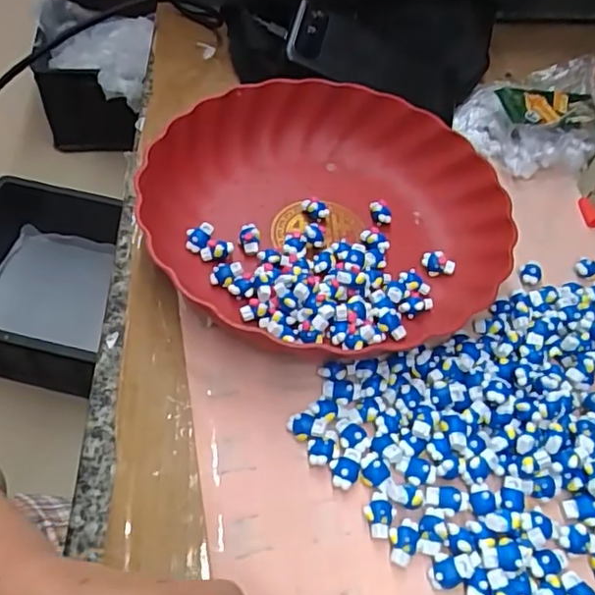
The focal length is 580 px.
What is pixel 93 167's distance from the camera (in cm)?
160.7

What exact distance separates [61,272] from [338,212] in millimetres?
1063

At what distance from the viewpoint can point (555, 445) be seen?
324 millimetres

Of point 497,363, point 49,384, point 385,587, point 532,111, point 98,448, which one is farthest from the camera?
point 49,384

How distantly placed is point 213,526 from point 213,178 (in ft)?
0.825

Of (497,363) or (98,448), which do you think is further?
(497,363)

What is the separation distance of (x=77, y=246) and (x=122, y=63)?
488mm

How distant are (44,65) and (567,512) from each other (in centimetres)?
149.2

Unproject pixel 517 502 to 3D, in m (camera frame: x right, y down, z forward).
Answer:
(0.119, 0.110, 0.316)

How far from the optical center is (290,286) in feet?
1.189

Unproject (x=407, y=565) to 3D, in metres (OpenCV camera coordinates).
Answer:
(0.055, 0.133, 0.293)

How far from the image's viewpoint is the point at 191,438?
0.324 m

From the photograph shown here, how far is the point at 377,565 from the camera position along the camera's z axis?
29.5cm

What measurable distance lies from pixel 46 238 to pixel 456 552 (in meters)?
1.267

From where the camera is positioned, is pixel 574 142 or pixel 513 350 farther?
pixel 574 142

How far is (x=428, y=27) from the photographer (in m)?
0.552

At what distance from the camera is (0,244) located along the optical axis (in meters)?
1.341

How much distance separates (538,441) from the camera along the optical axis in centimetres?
32.2

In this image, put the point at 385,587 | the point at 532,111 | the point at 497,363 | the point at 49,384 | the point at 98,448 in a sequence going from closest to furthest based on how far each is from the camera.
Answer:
the point at 385,587
the point at 98,448
the point at 497,363
the point at 532,111
the point at 49,384

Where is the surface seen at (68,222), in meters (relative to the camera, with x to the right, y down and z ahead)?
(-0.525, -0.173, 1.328)

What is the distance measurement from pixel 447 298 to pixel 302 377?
116 mm

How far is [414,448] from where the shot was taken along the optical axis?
1.066 feet
